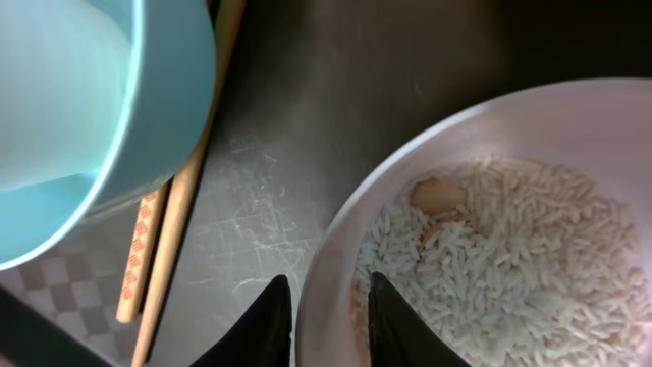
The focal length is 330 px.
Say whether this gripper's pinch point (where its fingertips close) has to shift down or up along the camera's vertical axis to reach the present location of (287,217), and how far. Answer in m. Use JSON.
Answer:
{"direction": "up", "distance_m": 0.022}

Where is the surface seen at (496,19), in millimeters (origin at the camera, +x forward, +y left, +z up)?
(105, -56, 52)

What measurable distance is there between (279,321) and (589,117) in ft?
0.32

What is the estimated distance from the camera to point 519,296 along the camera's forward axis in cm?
10.3

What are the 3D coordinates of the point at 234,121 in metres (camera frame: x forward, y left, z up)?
(0.122, 0.033, 0.022)

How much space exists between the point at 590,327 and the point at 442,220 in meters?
0.06

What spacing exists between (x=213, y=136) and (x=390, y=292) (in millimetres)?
85

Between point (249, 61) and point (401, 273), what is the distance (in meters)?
0.09

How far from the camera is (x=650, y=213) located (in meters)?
0.10

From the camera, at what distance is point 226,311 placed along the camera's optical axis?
132mm

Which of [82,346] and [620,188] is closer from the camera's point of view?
[620,188]

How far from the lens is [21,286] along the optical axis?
14.6 cm

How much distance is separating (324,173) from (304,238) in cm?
2.5

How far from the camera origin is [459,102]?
11.0 cm

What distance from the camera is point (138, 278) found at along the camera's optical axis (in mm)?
133

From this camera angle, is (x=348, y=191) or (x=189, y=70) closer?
(x=189, y=70)

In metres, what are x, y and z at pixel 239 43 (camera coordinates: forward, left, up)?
(0.119, 0.030, 0.050)

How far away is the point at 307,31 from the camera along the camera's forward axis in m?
0.11

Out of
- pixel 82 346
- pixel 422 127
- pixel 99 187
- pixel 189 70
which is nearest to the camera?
pixel 99 187

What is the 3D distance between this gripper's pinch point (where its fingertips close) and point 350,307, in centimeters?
1.8

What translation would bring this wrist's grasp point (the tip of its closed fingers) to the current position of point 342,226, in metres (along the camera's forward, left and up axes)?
(0.005, -0.006, 0.021)

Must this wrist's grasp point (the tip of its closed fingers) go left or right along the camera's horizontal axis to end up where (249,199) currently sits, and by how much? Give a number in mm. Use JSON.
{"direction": "left", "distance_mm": 28}

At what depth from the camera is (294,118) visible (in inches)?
4.68

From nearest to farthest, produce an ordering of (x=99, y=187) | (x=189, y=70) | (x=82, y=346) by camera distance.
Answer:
(x=99, y=187), (x=189, y=70), (x=82, y=346)

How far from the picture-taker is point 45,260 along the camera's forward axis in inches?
5.62

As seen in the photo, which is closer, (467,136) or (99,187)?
(99,187)

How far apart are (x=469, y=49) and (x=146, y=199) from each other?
12.8 centimetres
